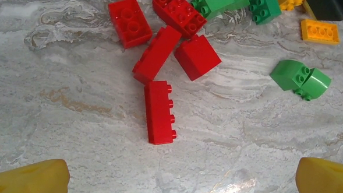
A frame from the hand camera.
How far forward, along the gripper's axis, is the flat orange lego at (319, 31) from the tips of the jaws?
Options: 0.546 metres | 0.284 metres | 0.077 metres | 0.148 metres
0.284 metres
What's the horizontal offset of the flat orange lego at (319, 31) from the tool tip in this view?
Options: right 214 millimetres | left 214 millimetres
right 214 millimetres
